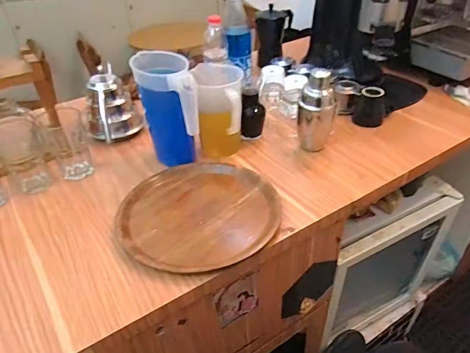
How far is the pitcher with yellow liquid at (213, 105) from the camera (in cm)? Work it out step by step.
Edge pixels: (214, 62), (226, 157)
True span ~ 20.4 cm
Apparent span = sqrt((226 - 214)**2 + (157 - 62)**2) = 96 px
Focal length ~ 370 px
Distance from the camera = focal length * true span / apparent span = 370 * 20.4 / 96 = 78.6 cm
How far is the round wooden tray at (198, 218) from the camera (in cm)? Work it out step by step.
Edge pixels: (116, 236), (281, 201)
True span ~ 31.6 cm
Apparent span = sqrt((281 - 116)**2 + (236 - 201)**2) = 169 px
Distance from the camera = focal length * true span / apparent span = 370 * 31.6 / 169 = 69.2 cm
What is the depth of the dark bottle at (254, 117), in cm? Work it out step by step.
Edge pixels: (254, 88), (252, 139)
True span ~ 12.0 cm
Apparent span = sqrt((254 - 252)**2 + (139 - 88)**2) = 51 px
Distance from the camera = focal length * true span / apparent span = 370 * 12.0 / 51 = 87.1 cm
